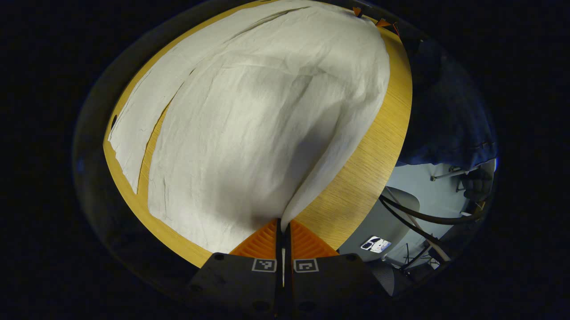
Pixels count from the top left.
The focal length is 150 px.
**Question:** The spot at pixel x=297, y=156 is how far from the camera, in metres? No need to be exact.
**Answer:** Somewhere near 0.14m.

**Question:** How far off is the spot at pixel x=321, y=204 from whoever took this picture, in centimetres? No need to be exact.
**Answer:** It's 14cm away.

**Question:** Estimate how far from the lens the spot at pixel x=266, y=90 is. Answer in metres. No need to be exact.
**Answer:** Looks like 0.14m.

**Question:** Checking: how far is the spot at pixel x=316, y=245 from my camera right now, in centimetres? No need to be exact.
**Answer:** I'd say 9cm.

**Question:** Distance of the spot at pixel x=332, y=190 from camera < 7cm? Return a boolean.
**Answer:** false

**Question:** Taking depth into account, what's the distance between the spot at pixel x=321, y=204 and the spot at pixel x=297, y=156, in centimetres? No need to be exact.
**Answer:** My estimate is 6cm.

